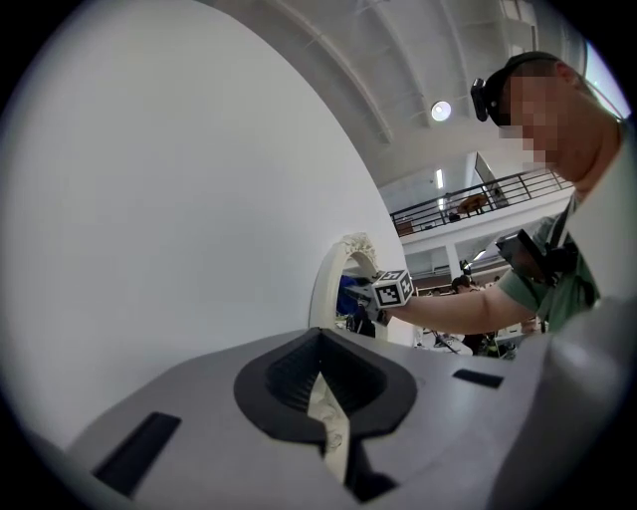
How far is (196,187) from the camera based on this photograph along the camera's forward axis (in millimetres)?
217

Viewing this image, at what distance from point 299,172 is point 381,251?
0.80 m

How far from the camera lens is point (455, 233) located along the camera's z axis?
9.089 feet

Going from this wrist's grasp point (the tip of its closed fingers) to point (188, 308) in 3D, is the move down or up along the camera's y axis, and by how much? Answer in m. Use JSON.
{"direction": "down", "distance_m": 0.030}

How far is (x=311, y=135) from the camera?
0.62 m

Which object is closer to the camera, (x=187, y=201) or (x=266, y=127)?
(x=187, y=201)

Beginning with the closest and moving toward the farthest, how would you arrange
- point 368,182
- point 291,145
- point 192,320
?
point 192,320
point 291,145
point 368,182

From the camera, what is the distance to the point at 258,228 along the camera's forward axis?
0.30 meters

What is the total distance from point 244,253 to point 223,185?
14.6cm

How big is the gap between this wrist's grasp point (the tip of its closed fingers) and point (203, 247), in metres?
0.23

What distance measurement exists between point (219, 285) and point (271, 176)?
0.974 ft

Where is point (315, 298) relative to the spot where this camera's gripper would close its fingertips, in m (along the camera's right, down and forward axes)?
(-0.018, 0.061, 0.263)

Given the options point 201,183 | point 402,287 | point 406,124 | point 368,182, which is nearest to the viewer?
point 201,183

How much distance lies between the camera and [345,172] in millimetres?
844

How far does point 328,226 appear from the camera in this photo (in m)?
0.53

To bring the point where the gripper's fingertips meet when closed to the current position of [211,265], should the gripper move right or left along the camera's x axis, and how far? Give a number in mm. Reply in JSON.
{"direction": "left", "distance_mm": 186}

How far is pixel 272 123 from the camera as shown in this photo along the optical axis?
0.42 meters

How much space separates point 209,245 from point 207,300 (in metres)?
0.09

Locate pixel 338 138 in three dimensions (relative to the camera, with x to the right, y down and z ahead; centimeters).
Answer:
(14.9, -85.7, 96.4)

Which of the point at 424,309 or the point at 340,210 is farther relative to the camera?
the point at 340,210

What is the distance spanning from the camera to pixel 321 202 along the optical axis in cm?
53.3

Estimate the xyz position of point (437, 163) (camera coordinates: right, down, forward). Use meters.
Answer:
(4.107, -3.105, 3.961)

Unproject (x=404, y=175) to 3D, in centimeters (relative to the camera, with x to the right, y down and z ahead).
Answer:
(314.1, -284.5, 473.6)

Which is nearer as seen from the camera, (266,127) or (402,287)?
(402,287)

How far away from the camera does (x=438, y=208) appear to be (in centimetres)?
349.4

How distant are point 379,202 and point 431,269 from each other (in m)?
5.32

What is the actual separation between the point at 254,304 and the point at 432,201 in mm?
4873
